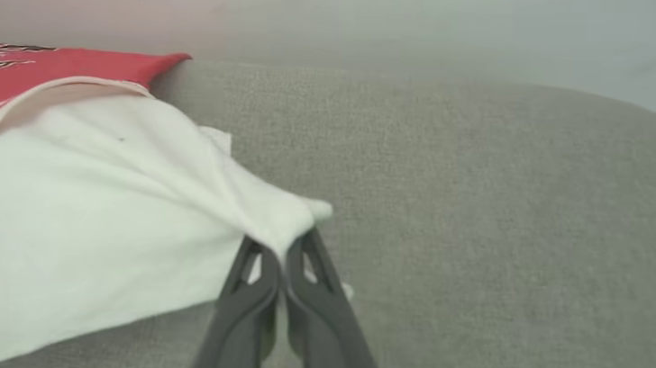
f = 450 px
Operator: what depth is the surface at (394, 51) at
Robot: 0.484 m
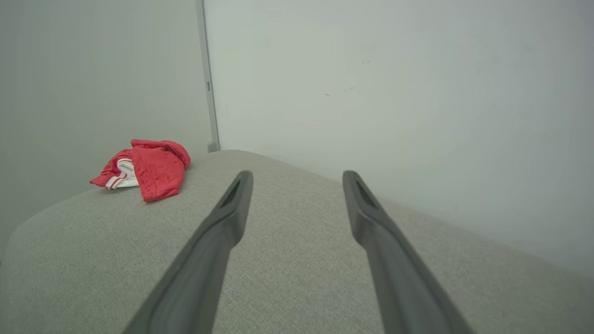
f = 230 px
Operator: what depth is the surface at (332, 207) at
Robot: 0.391 m
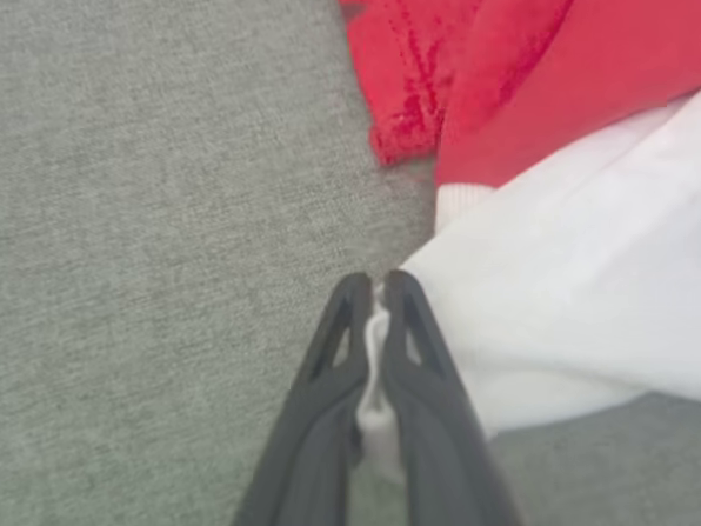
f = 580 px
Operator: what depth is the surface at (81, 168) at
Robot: 0.152 m
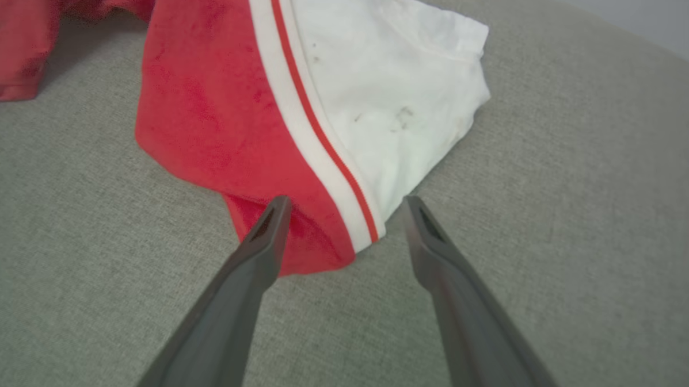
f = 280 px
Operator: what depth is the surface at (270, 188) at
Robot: 0.117 m
